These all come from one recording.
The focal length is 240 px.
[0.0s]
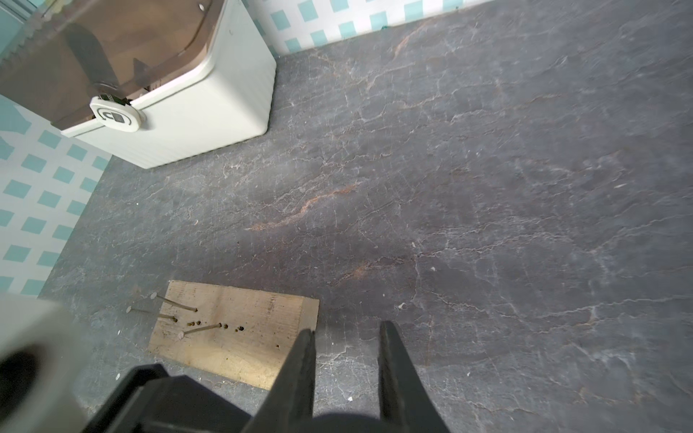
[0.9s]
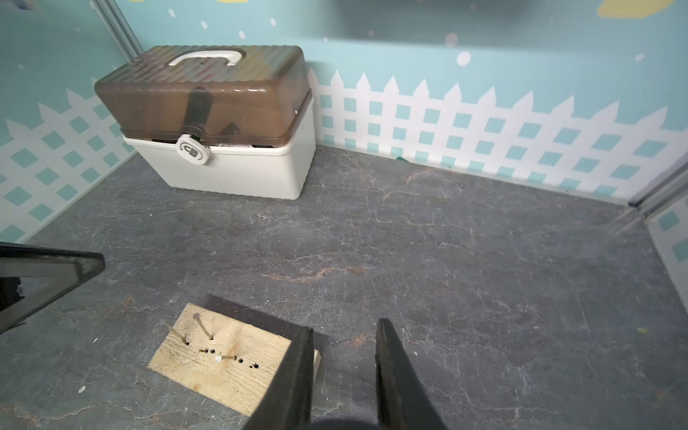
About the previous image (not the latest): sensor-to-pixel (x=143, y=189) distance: 19.6 in
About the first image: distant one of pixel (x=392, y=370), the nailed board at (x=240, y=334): the nailed board at (x=240, y=334)
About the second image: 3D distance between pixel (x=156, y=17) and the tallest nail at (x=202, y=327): 26.6 in
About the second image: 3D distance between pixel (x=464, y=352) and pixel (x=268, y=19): 25.5 in
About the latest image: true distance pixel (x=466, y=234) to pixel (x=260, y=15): 22.5 in
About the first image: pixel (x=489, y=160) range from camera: 10.5 in
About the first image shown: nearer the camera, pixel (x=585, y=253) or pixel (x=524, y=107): pixel (x=585, y=253)
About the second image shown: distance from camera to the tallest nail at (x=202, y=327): 12.7 in
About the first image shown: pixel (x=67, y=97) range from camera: 13.4 in
